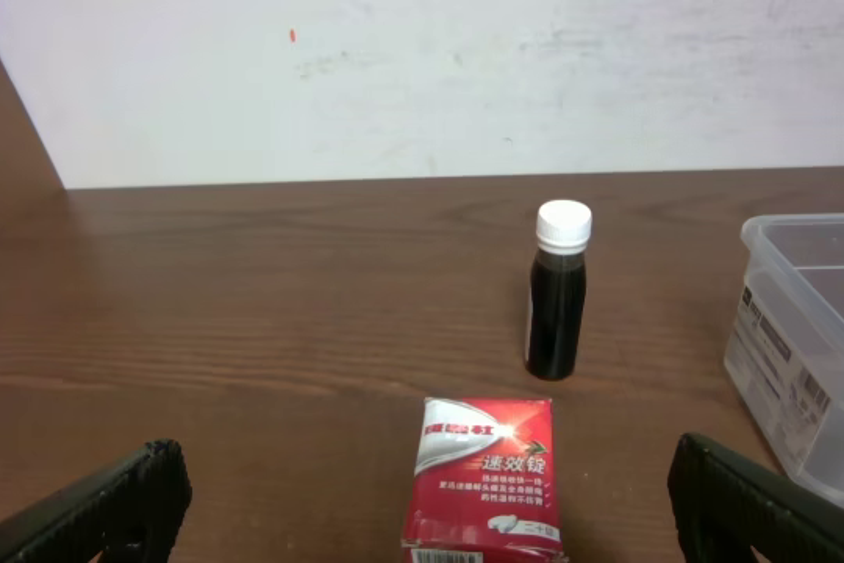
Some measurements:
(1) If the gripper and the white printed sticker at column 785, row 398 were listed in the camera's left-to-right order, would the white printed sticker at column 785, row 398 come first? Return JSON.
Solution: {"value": "no"}
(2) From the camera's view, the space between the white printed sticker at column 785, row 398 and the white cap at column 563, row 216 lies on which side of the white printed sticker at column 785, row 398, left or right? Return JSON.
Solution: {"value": "left"}
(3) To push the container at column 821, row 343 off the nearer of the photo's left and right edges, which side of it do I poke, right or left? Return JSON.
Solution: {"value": "left"}
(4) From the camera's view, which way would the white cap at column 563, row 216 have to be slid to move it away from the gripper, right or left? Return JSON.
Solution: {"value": "right"}
